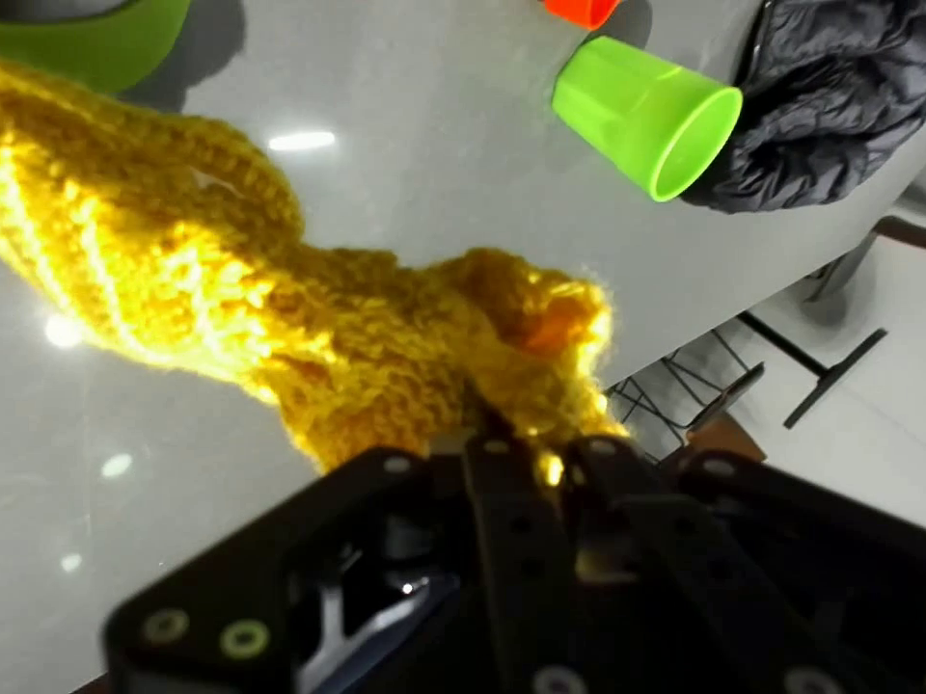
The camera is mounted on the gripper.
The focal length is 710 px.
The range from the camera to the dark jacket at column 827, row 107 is 72.7 cm.
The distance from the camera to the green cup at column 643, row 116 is 47.4 cm.
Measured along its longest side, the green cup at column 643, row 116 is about 12.7 cm.
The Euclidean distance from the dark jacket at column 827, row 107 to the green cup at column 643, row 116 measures 39.0 cm.
